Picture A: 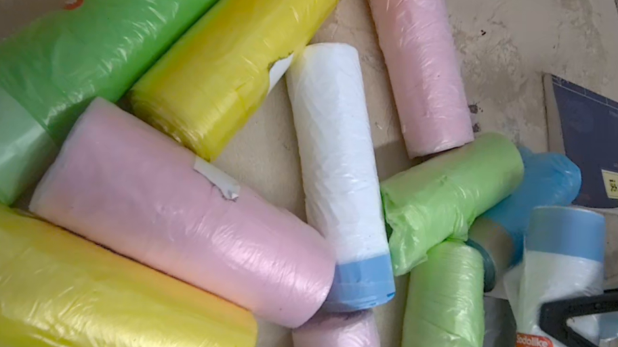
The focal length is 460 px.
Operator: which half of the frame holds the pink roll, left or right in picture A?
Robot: left
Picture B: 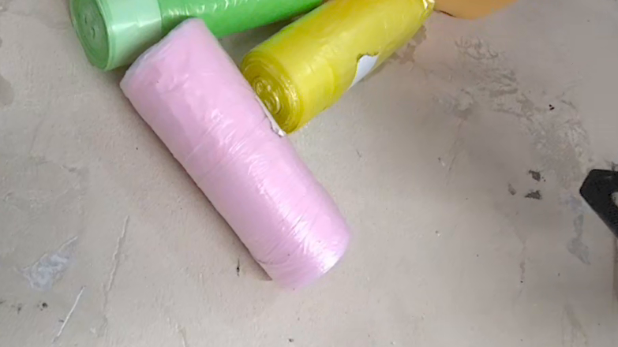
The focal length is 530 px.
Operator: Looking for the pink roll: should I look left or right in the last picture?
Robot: left
